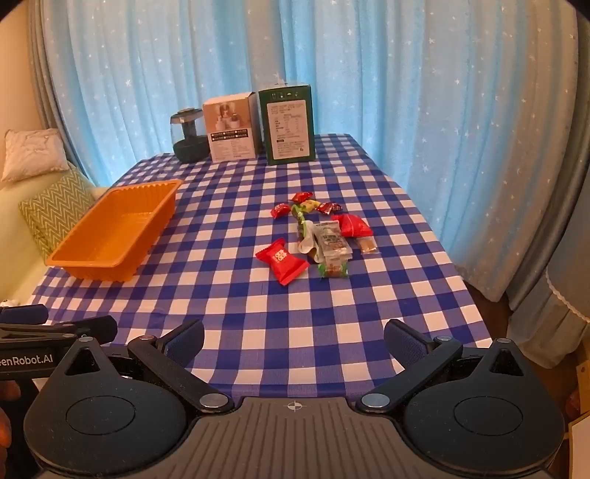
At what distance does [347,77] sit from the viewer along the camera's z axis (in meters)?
0.759

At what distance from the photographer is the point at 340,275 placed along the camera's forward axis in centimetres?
37.5

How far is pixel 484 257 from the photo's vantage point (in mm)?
1122

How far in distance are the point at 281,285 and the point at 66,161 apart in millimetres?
1652

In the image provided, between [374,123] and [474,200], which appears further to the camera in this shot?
[474,200]

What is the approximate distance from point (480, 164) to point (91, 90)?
6.033ft

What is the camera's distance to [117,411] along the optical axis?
45 mm

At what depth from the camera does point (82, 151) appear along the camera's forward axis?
46.39 inches

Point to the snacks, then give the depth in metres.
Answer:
(320,235), 0.418 metres

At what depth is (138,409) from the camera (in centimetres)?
4.7

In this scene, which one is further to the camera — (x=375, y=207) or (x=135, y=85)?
(x=135, y=85)

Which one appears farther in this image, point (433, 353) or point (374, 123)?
point (374, 123)

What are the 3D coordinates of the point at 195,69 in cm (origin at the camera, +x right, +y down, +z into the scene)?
(-37.7, -70.9, 82.8)

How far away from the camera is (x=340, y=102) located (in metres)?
0.826

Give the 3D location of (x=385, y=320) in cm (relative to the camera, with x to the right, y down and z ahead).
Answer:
(11.0, 7.9, 31.6)

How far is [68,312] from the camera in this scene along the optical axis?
347 mm

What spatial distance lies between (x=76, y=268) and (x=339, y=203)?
50.9 centimetres

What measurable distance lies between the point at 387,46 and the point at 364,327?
890 mm
